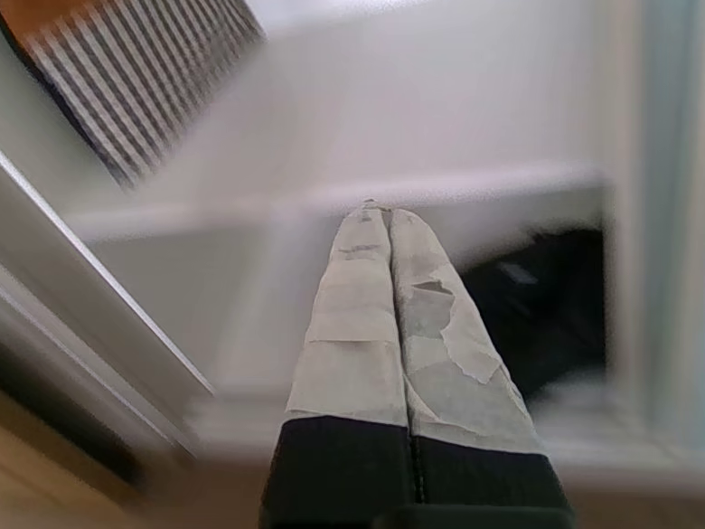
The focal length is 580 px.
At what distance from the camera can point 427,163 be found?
67.3 centimetres

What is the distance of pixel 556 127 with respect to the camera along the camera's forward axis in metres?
0.638

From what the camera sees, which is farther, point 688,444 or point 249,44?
point 249,44

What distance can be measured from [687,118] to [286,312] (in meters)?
0.869

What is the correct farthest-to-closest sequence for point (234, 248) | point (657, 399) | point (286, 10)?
1. point (234, 248)
2. point (286, 10)
3. point (657, 399)

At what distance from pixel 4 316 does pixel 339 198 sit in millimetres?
522

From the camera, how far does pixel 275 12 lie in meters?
0.963

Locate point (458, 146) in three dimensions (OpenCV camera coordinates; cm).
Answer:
(12.2, -13.6, 67.4)

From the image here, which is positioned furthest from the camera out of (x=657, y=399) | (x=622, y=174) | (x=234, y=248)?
(x=234, y=248)

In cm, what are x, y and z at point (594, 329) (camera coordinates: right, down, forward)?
(30.7, 8.2, 75.4)

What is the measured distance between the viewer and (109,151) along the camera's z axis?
2.564 ft

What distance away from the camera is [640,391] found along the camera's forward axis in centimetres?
74.1

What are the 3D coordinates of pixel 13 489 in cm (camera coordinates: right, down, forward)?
(-64.7, 42.9, 108.7)

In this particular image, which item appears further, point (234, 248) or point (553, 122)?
point (234, 248)

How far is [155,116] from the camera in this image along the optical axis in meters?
0.813

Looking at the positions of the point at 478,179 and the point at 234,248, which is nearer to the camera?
the point at 478,179

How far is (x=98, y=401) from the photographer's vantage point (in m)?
0.974

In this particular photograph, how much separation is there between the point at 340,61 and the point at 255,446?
670 mm

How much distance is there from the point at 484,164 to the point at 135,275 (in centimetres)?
59.7

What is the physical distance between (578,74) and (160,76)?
550mm

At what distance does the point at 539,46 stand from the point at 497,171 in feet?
0.773

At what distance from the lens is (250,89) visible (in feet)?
3.007

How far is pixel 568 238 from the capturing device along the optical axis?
91.1 cm
